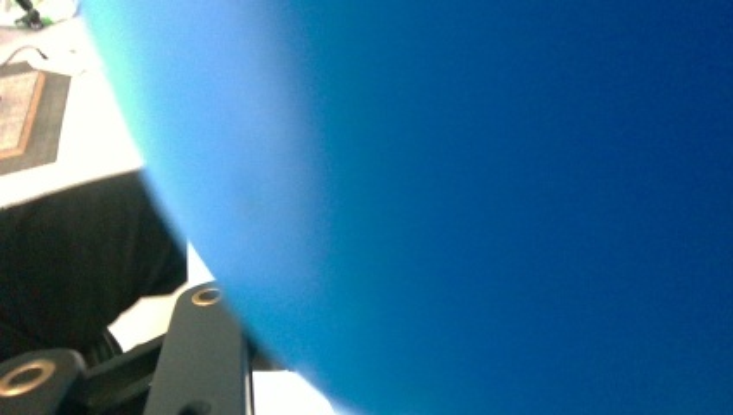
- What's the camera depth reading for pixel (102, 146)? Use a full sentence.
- Pixel (102, 146) appears at a camera distance of 1.25 m.
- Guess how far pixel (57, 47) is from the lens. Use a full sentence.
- The estimated depth of pixel (57, 47) from the camera is 1.57 m.
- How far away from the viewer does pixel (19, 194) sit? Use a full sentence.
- Pixel (19, 194) appears at a camera distance of 1.16 m.
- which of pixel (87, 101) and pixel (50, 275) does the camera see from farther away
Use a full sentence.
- Between pixel (87, 101) and pixel (50, 275), the object deeper in the scene is pixel (87, 101).
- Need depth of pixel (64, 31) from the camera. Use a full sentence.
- Pixel (64, 31) lies at roughly 1.64 m from the camera.
